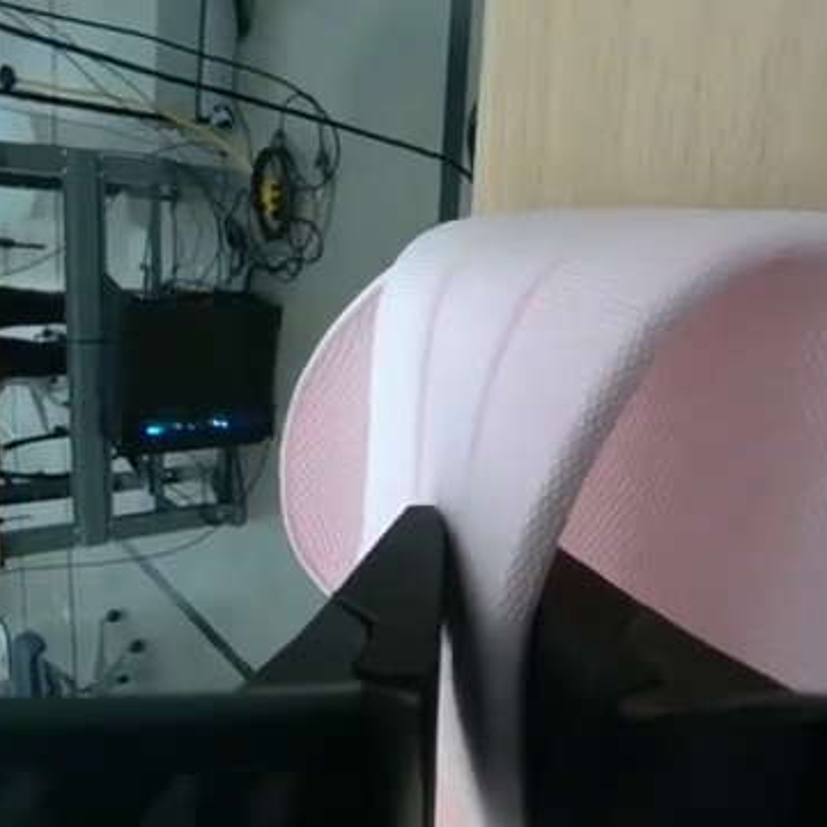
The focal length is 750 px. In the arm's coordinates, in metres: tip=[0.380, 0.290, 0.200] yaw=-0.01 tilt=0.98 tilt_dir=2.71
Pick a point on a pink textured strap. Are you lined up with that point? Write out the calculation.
Pink textured strap: pixel (743, 437)
Going straight down, the gripper lands at: (645, 524)
Offset right in the picture ≈ 0.013 m
Offset up in the picture ≈ 0.016 m
Picture right, in the arm's axes = (cos(yaw), sin(yaw)) = (cos(-0.01), sin(-0.01)) = (1.000, -0.010)
Picture up, in the arm's axes = (-sin(yaw), cos(yaw)) = (0.010, 1.000)
Move = offset right * picture right + offset up * picture up = 0.013 * (1.000, -0.010) + 0.016 * (0.010, 1.000) = (0.013, 0.016) m
New position = tip + move = (0.380, 0.290) + (0.013, 0.016) = (0.393, 0.306) m
Length of the move = sqrt(0.013^2 + 0.016^2) = 0.021 m
Lined up (within 0.02 m)? 0.021 >= 0.02, so no
